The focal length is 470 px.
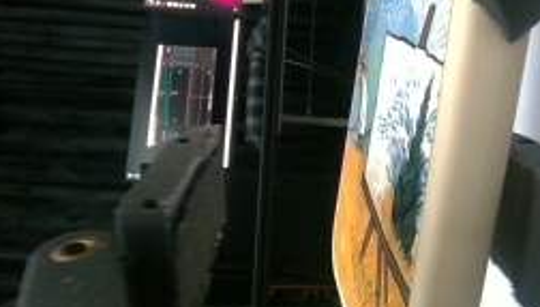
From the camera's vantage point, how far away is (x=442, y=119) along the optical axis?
6.1cm

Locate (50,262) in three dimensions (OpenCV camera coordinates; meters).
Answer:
(-0.037, 0.019, 0.084)

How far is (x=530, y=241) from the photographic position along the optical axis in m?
0.088

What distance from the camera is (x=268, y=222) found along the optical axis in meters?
1.166

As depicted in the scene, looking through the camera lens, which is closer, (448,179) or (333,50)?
(448,179)

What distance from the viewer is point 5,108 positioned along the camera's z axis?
2177 mm

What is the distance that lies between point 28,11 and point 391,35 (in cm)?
244.7

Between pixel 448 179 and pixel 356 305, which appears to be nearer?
pixel 448 179

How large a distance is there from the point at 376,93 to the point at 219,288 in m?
1.561

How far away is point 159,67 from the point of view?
179.1cm

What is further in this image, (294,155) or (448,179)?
(294,155)

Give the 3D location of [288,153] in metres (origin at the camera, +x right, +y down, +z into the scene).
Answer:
(0.071, -0.001, 1.728)

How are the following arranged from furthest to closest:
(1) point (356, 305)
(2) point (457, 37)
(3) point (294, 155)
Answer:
(3) point (294, 155), (1) point (356, 305), (2) point (457, 37)

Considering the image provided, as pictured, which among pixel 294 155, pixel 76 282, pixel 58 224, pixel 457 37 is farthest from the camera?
pixel 58 224

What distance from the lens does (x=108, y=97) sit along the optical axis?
2153 millimetres

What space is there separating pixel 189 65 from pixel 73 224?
939 millimetres

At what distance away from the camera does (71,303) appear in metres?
0.074

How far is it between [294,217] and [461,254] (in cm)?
142.4

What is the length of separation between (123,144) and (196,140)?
2.127 meters

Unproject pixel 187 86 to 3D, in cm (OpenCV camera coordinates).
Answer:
(-30.7, -25.2, 177.7)

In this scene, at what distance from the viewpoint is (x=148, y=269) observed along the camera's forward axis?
89mm

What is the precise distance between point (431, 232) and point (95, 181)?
2.242 metres

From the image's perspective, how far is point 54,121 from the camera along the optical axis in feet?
7.108
